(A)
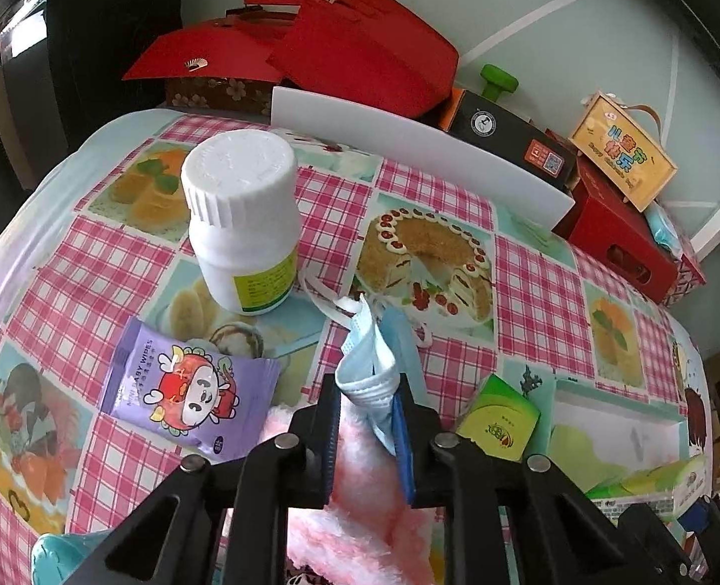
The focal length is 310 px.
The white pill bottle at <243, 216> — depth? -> 0.11 meters from the camera.
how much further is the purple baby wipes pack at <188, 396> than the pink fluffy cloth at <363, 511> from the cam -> Close to 0.03 meters.
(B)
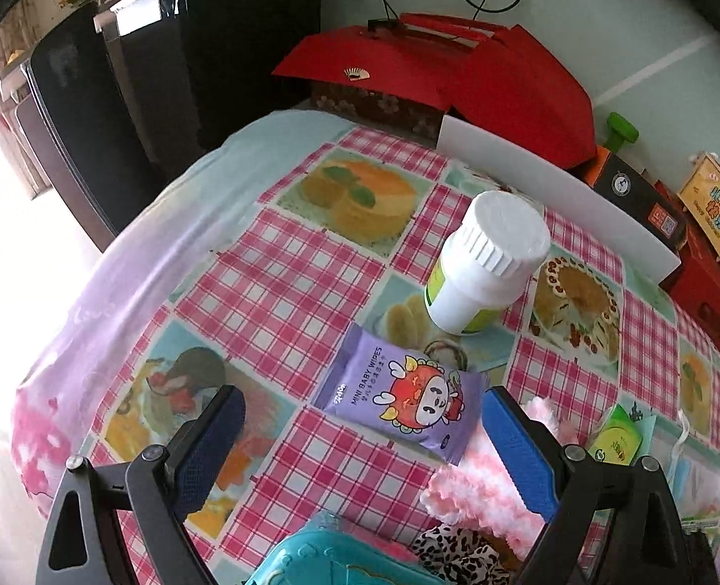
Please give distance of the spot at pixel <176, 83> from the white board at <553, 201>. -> It's about 0.71 meters.
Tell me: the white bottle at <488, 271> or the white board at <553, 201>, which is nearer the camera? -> Pretty sure it's the white bottle.
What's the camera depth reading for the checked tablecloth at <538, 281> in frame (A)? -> Its depth is about 0.26 meters.
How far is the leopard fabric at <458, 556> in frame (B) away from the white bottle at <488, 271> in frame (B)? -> It's about 0.16 meters.
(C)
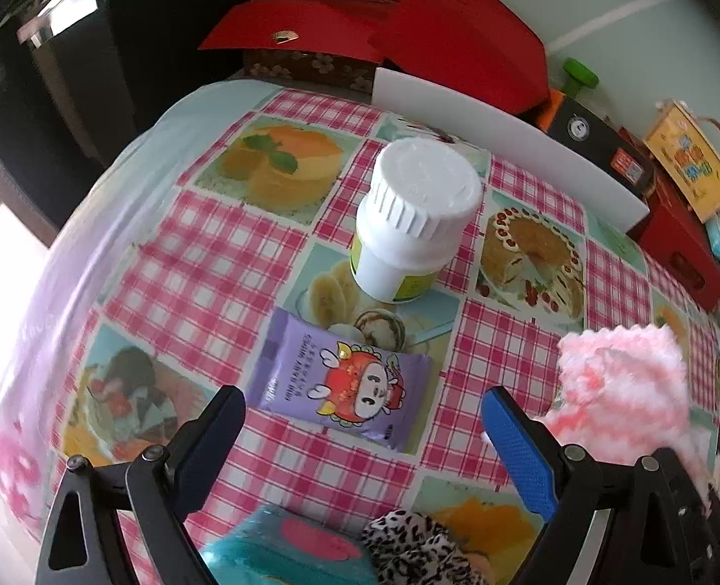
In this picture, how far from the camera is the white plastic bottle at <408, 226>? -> Close to 0.13 meters.
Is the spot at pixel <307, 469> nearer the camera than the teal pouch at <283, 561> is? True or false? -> False
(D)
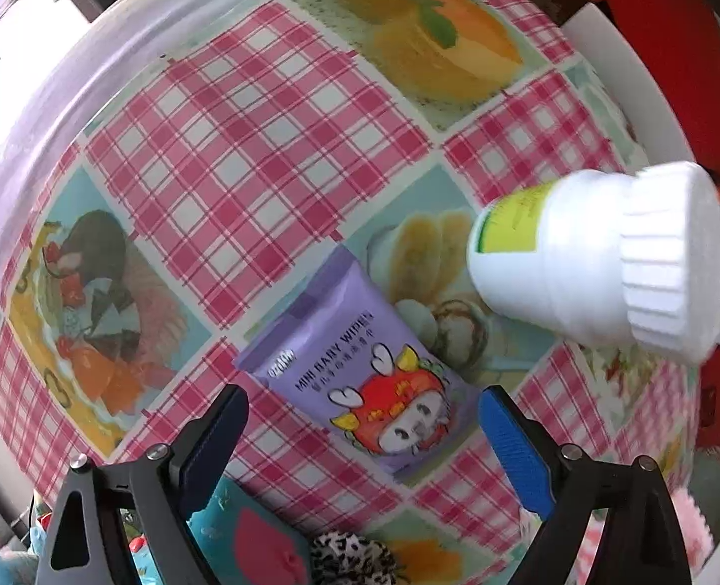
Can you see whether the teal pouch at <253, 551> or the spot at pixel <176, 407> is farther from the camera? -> I think the spot at pixel <176, 407>.
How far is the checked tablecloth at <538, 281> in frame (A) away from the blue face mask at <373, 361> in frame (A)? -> The distance is about 0.22 meters.
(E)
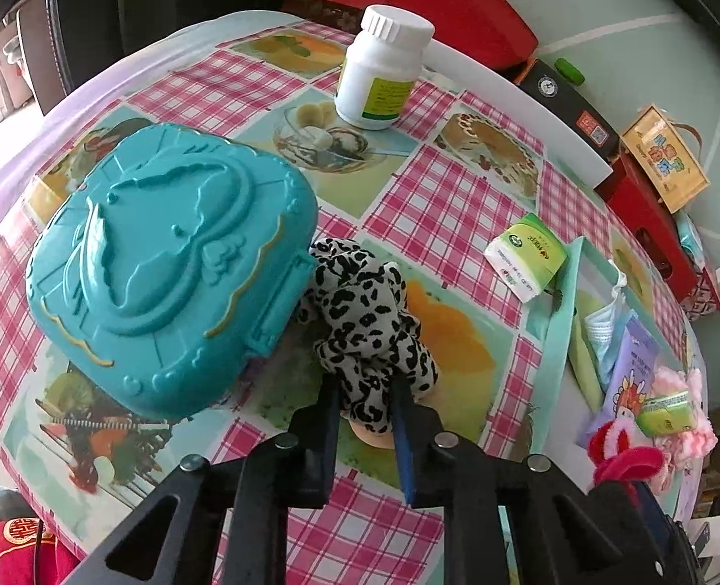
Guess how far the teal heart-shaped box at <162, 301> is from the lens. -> Roughly 0.06 meters.
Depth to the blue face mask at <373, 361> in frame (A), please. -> Depth: 0.12 meters.
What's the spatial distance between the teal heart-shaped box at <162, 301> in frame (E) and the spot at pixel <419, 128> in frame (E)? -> ~0.26 meters
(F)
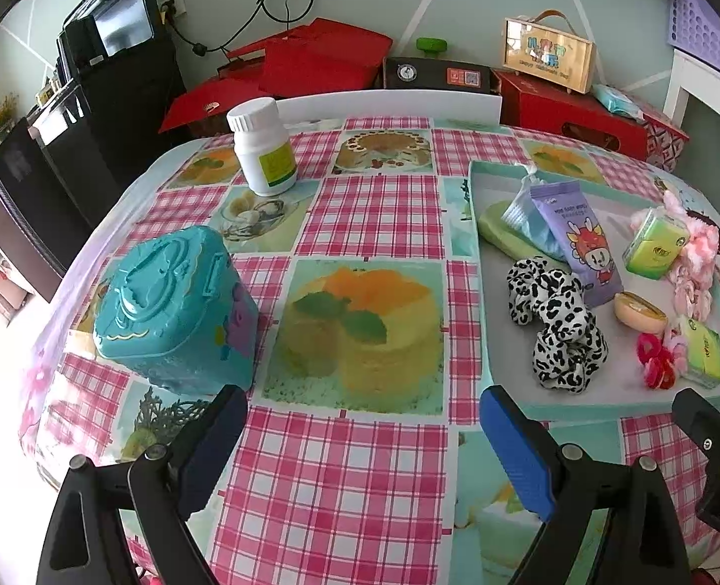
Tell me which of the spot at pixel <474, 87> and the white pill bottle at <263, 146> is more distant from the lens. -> The spot at pixel <474, 87>, it's more distant.
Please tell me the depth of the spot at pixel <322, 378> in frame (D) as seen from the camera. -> Approximately 0.11 meters.
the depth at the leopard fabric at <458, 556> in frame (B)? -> 0.12 meters.
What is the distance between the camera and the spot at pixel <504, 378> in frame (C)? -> 0.19 meters or so.
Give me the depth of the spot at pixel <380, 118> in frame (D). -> It's about 0.12 meters away.
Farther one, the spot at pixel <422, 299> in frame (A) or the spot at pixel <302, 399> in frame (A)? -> The spot at pixel <422, 299> in frame (A), I'd say.
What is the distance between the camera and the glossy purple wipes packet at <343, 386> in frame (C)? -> I'd say 0.16 meters.
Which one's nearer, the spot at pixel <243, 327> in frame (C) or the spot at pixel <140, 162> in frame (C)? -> The spot at pixel <243, 327> in frame (C), by the look of it.
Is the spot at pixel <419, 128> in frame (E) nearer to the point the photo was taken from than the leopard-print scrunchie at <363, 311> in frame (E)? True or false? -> False
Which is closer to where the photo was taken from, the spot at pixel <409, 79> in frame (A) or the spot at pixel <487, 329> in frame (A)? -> The spot at pixel <487, 329> in frame (A) is closest.
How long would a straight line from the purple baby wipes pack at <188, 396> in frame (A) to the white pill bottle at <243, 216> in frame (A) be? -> approx 0.09 meters
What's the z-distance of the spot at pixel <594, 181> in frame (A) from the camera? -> I'd say 0.38 meters.
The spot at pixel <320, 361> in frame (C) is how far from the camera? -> Close to 0.17 meters.
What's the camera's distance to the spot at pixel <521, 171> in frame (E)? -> 0.27 meters, roughly.
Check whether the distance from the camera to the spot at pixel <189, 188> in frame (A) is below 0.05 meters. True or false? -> False
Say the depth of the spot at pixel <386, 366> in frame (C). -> The depth is 0.17 meters.
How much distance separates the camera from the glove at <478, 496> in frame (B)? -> Maybe 0.13 meters.
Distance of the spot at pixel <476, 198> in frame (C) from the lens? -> It's roughly 0.12 meters from the lens.
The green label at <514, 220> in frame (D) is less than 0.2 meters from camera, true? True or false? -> True
